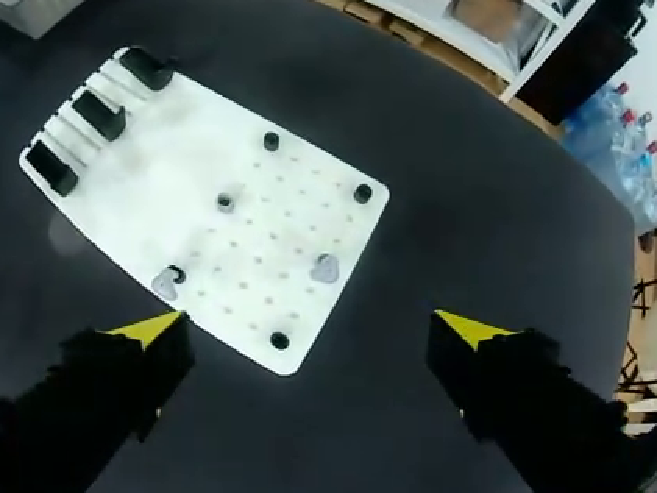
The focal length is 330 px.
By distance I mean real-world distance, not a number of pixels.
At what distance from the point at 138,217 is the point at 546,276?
0.359 m

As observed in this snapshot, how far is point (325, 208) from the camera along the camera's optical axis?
23.9cm

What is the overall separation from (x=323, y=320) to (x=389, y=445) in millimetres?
110

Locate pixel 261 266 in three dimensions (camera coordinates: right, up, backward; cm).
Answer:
(-4.5, -1.4, -22.0)

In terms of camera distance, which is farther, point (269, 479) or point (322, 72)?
point (322, 72)

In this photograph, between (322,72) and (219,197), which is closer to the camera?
(219,197)

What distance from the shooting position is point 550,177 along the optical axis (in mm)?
308

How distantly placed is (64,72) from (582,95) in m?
1.921

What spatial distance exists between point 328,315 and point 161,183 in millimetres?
153

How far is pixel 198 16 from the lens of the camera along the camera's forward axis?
274mm

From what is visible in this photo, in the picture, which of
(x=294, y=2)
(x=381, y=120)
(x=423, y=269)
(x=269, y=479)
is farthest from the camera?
(x=294, y=2)

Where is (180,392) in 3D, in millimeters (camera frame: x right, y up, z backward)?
(-98, -102, -192)

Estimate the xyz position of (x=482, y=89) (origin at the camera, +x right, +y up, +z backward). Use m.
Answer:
(0.182, 0.177, -0.322)

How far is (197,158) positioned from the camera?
0.749 ft

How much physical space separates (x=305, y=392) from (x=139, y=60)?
0.292 m

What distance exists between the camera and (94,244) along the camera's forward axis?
20.0cm

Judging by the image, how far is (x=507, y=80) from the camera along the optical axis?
1.281 m

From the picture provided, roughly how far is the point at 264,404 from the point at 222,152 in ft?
0.607

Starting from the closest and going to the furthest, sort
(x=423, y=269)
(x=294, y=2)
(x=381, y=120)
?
(x=423, y=269), (x=381, y=120), (x=294, y=2)

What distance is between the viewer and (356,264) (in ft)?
0.781

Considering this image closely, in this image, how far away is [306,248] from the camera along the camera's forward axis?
0.229 meters

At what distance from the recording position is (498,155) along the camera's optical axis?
0.296 metres

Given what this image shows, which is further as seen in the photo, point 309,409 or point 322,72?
point 322,72
